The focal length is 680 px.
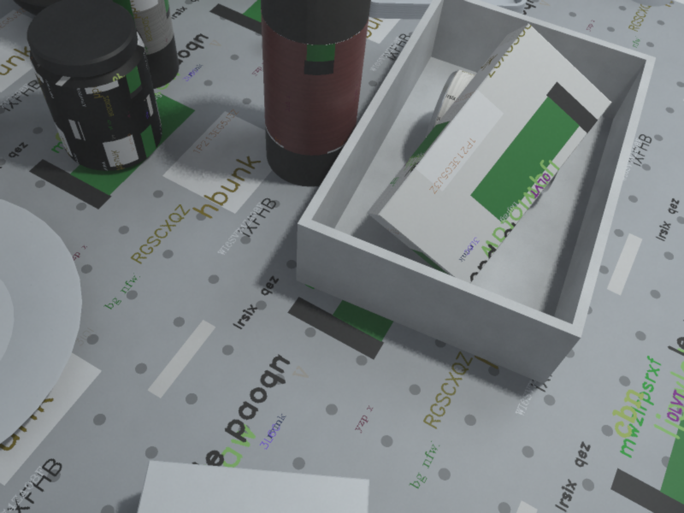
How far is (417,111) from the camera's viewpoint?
2.083 ft

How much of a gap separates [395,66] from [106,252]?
10.90 inches

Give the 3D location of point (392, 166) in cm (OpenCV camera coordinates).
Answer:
(4.5, -7.9, 59.6)

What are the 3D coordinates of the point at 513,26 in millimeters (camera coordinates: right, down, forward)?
(155, -208, 616)

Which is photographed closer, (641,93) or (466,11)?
(641,93)

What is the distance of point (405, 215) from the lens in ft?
1.572

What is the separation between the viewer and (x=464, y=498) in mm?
445

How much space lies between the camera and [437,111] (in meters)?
0.551

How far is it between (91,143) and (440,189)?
0.279m

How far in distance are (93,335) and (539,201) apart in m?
0.377

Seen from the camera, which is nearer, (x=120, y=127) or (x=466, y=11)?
(x=120, y=127)

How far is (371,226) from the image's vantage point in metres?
0.558

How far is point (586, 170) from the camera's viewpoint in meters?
0.609

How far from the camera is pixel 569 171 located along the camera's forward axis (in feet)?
1.990

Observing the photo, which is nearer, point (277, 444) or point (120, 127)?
point (277, 444)

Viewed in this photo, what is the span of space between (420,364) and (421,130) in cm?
23.2

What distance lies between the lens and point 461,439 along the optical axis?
46.7 cm
